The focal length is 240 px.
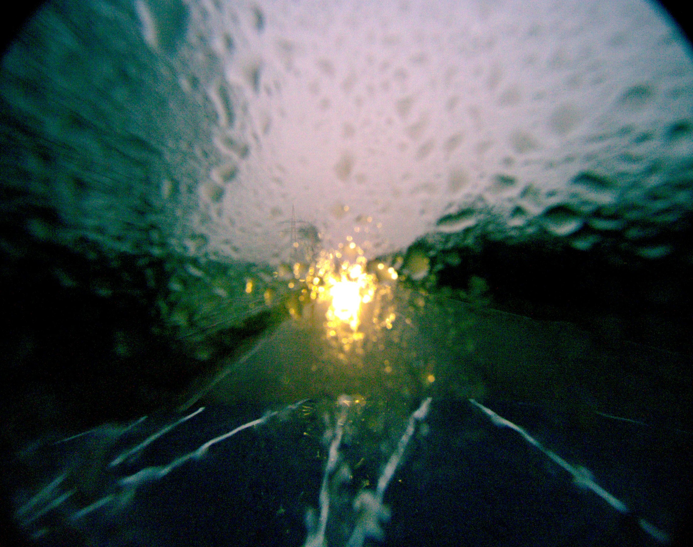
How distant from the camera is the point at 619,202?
9083mm

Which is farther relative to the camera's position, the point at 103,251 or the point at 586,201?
the point at 586,201

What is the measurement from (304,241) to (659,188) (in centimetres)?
2907

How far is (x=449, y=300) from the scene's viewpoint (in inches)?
555

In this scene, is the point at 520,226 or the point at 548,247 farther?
the point at 520,226

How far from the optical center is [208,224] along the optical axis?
805cm

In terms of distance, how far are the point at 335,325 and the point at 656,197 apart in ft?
43.0

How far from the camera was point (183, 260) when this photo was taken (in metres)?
7.07

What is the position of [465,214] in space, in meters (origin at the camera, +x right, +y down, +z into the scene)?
(16.15, -8.45, 33.56)

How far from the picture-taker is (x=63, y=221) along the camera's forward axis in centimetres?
420

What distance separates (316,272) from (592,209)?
90.6 ft

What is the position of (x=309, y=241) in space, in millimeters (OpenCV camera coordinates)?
(-5410, -4775, 33934)

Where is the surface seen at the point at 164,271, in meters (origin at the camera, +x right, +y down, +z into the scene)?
(-4.65, -0.12, 6.17)

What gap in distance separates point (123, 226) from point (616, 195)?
660 inches

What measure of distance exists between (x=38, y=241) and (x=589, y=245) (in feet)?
52.6

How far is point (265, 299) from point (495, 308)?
27450mm

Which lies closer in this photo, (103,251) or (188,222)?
(103,251)

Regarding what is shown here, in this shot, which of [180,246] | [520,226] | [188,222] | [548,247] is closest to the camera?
[188,222]

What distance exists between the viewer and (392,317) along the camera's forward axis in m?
9.18

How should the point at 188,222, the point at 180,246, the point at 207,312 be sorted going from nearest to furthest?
the point at 188,222
the point at 180,246
the point at 207,312

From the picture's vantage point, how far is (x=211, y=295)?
4130 cm

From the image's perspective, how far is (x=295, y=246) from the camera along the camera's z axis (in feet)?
112

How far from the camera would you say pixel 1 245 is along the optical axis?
3.54 metres
